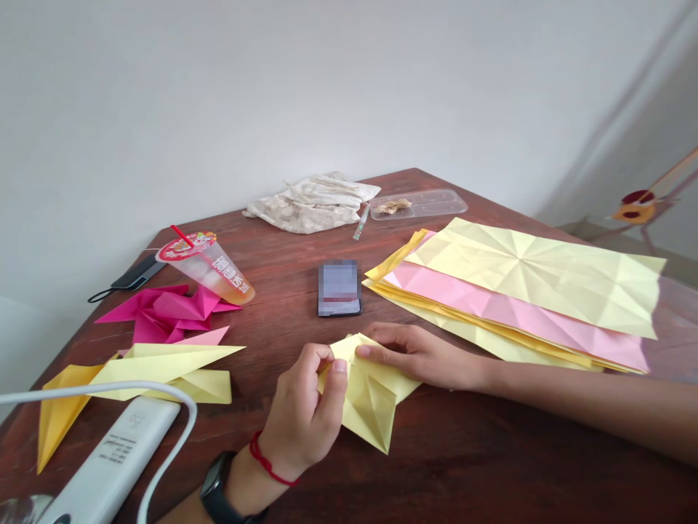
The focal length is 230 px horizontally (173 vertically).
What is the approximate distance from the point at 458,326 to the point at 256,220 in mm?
629

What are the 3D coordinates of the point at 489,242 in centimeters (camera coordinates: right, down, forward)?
(25.1, -4.7, 45.0)

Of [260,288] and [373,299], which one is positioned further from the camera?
[260,288]

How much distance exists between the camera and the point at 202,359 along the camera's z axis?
293 mm

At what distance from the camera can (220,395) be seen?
0.248 meters

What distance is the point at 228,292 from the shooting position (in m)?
0.386

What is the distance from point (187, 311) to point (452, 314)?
0.409m

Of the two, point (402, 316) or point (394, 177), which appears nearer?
point (402, 316)

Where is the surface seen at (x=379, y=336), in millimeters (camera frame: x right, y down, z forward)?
(33, 115, 270)

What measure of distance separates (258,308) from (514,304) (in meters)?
0.392

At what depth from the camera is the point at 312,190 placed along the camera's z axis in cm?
67.3

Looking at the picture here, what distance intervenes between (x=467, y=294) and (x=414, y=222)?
268 mm

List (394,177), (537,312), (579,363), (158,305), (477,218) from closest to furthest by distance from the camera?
(579,363) → (537,312) → (158,305) → (477,218) → (394,177)

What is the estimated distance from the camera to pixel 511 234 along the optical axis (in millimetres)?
468

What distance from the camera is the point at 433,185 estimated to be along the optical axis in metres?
0.691

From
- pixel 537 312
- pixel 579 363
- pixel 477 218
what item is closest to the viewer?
pixel 579 363

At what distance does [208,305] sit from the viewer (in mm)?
352

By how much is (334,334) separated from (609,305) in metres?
0.353

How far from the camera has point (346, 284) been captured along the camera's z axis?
401 millimetres

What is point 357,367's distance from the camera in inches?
10.06

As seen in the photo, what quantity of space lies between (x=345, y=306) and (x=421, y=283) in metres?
0.131

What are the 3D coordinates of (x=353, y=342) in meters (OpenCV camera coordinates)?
(0.003, 0.120, 0.257)
